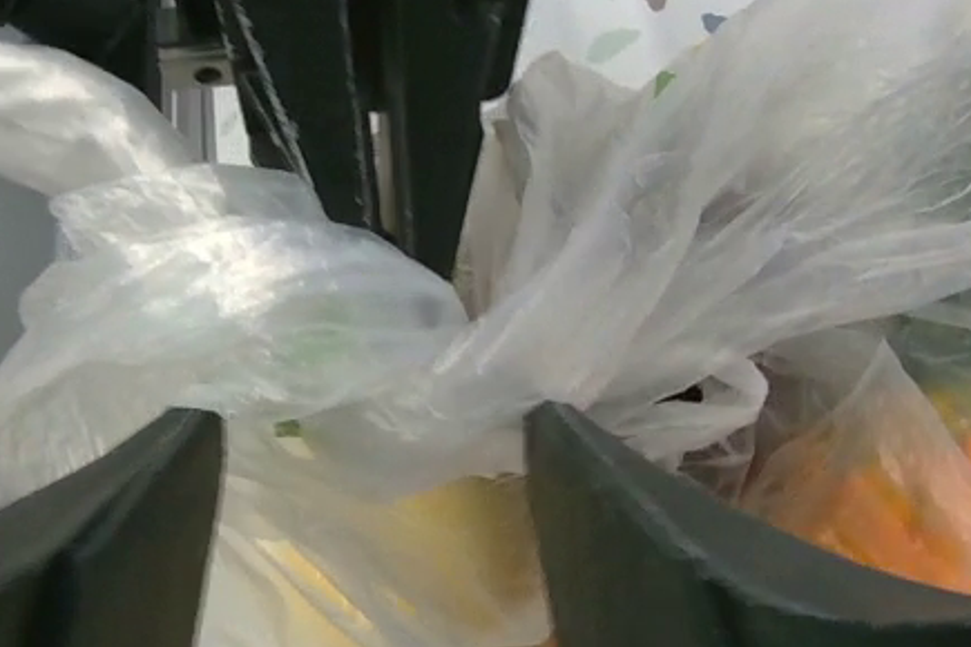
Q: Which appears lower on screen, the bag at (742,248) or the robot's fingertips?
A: the robot's fingertips
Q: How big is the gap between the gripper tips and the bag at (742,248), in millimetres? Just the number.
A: 72
